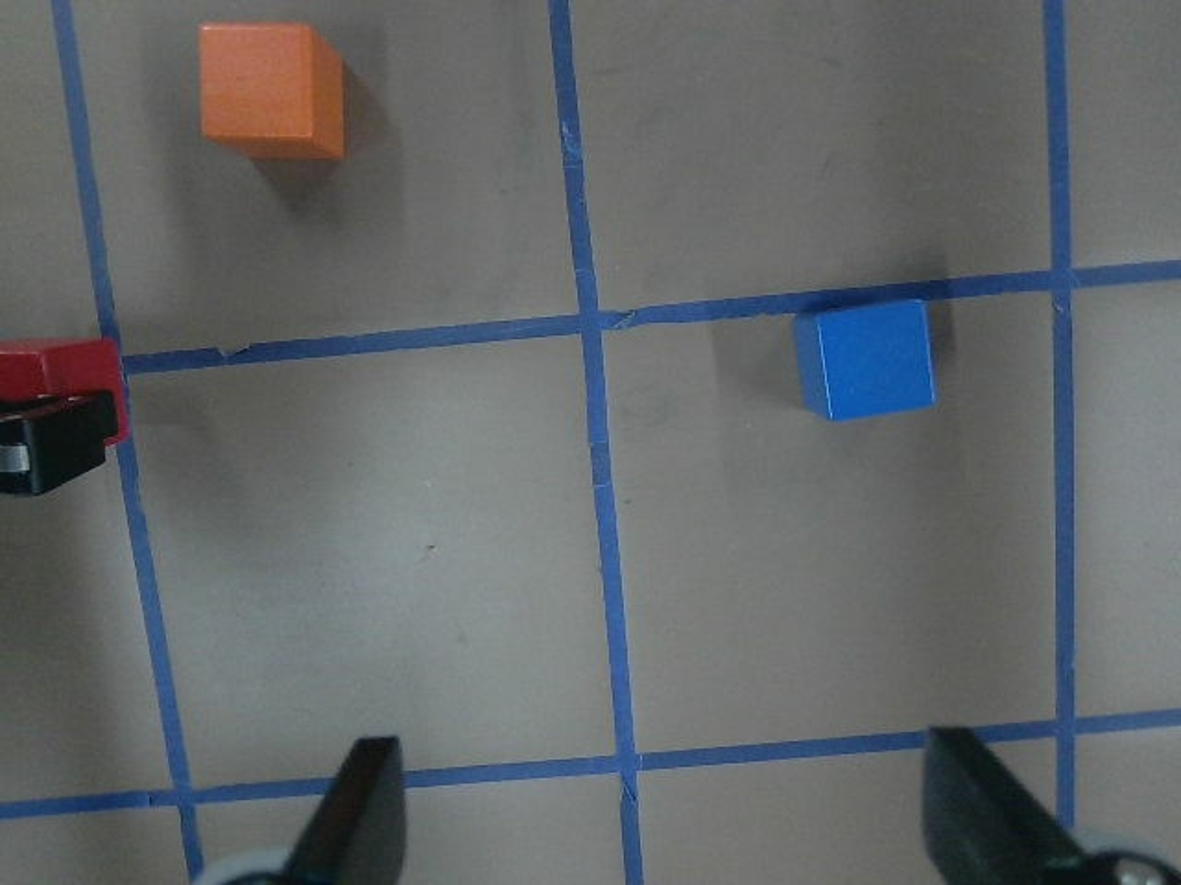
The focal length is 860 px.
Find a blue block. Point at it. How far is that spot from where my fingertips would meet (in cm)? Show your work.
Where the fingertips would meet: pixel (657, 751), depth ≈ 16.0 cm
Blue block: pixel (862, 358), depth ≈ 38.8 cm
Forward = object depth - fingertip depth = 38.8 - 16.0 = 22.8 cm
Right of the fingertips ≈ 11.0 cm
Down from the fingertips ≈ -9.6 cm
Total distance = √(forward² + right² + down²) = √(22.8² + 11.0² + (-9.6)²) = 27.1 cm
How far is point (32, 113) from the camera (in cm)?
42.4
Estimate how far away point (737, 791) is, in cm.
47.1
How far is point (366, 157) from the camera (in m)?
0.42
